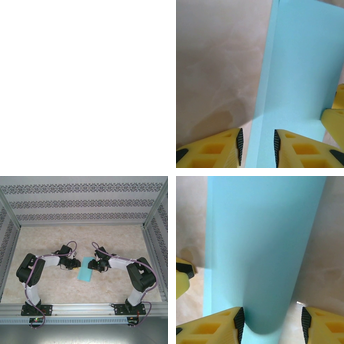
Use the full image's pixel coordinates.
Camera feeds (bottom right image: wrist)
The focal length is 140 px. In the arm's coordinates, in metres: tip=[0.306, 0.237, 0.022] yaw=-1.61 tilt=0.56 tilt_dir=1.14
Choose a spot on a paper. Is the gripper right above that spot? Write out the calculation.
Paper: at (265, 246)
Spot straight below the gripper: (281, 304)
Offset right in the image ≈ -0.013 m
Offset up in the image ≈ 0.045 m
Image right, in the arm's axes = (cos(yaw), sin(yaw)) = (cos(-1.61), sin(-1.61)) = (-0.039, -0.999)
Image up, in the arm's axes = (-sin(yaw), cos(yaw)) = (0.999, -0.039)
Move = offset right × image right + offset up × image up = -0.013 × (-0.039, -0.999) + 0.045 × (0.999, -0.039) = (0.045, 0.011) m
Target = tip + move = (0.306, 0.237) + (0.045, 0.011) = (0.351, 0.248) m
Distance to move = √(0.045² + 0.011²) = 0.046 m
Lined up (within 0.02 m)? 0.046 ≥ 0.02, so no
